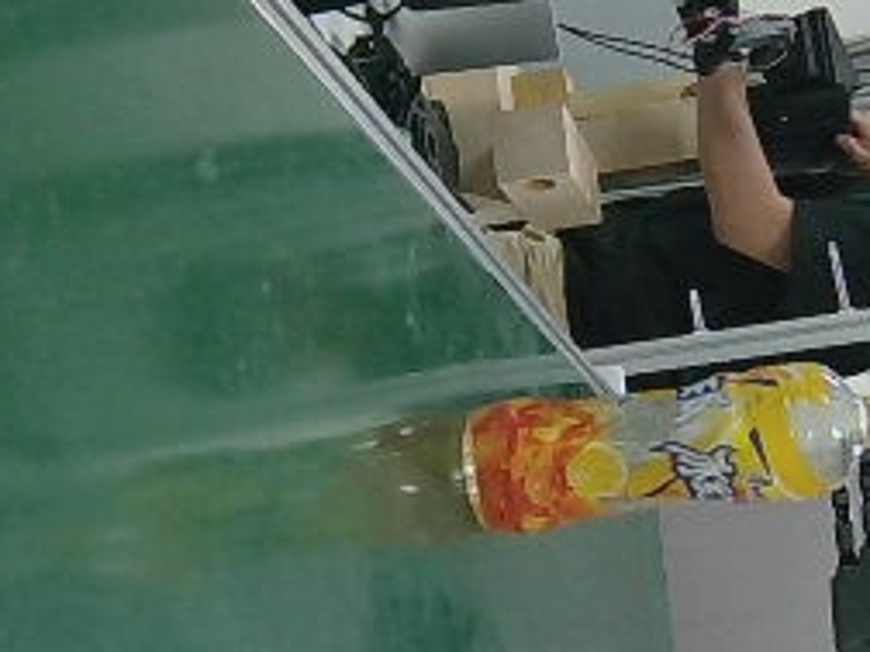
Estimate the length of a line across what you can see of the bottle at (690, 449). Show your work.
Physical span ≈ 5.5 cm
Edges: (683, 392), (696, 498)
Span in the image = √((696 − 683)² + (498 − 392)²) = 107 px
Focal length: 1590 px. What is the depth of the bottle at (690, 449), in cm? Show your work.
Distance from the camera = focal length × physical span / span in the image = 1590 × 5.5 / 107 = 81.7 cm
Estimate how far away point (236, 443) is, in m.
0.468
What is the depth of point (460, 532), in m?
0.740
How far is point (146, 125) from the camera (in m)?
0.434
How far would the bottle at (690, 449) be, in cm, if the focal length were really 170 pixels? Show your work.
Distance from the camera = focal length × physical span / span in the image = 170 × 5.5 / 107 = 8.7 cm
